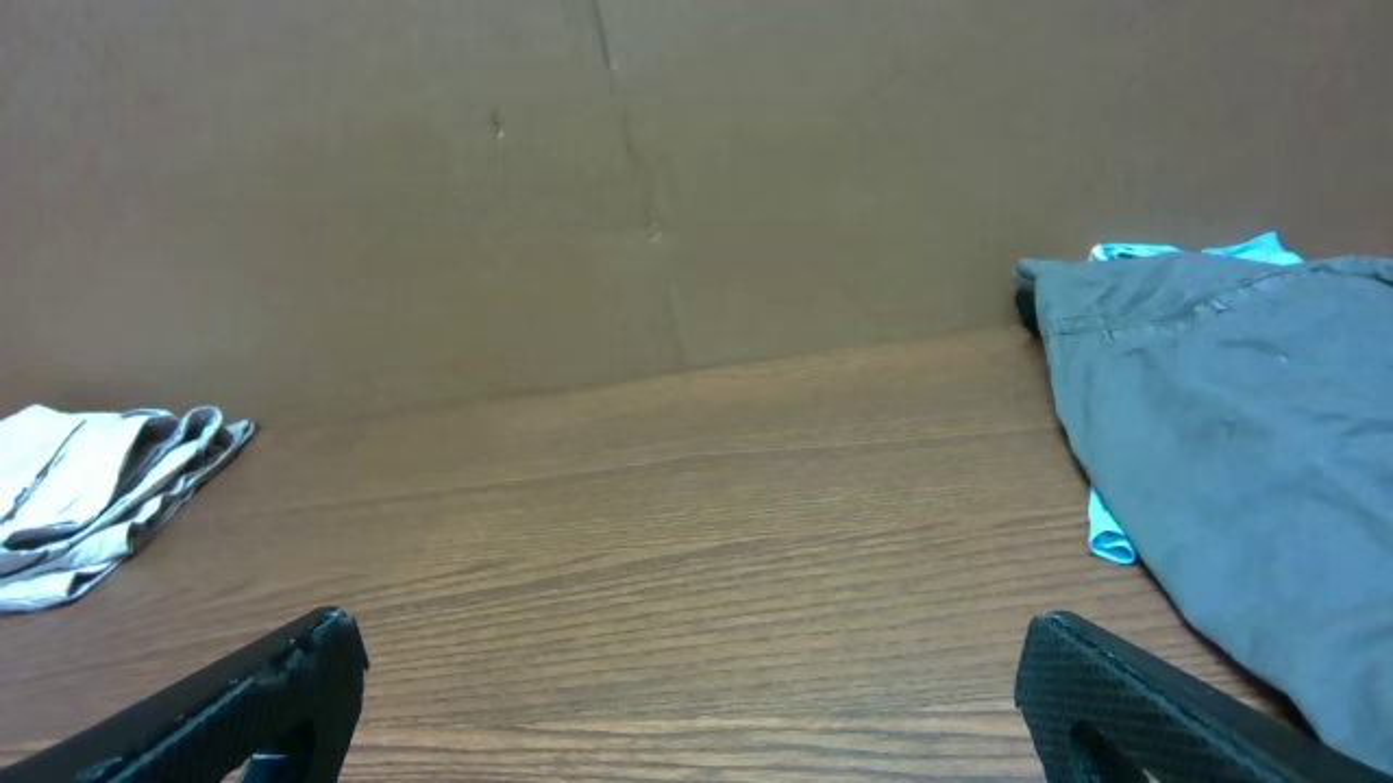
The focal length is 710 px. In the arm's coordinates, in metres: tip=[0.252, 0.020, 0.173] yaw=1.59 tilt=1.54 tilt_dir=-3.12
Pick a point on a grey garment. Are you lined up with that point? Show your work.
Grey garment: at (1222, 355)
Where the gripper would land if lowered straight down: below the picture
Offset right in the picture: about 0.279 m
Offset up in the picture: about 0.300 m
Picture right, in the arm's axes = (cos(yaw), sin(yaw)) = (cos(1.59), sin(1.59)) = (-0.019, 1.000)
Picture up, in the arm's axes = (-sin(yaw), cos(yaw)) = (-1.000, -0.019)
Move = offset right * picture right + offset up * picture up = 0.279 * (-0.019, 1.000) + 0.300 * (-1.000, -0.019) = (-0.305, 0.273) m
New position = tip + move = (0.252, 0.020) + (-0.305, 0.273) = (-0.053, 0.293) m
Distance to move = sqrt((-0.305)^2 + 0.273^2) = 0.409 m
Lined up (within 0.02 m)? 0.409 >= 0.02, so no
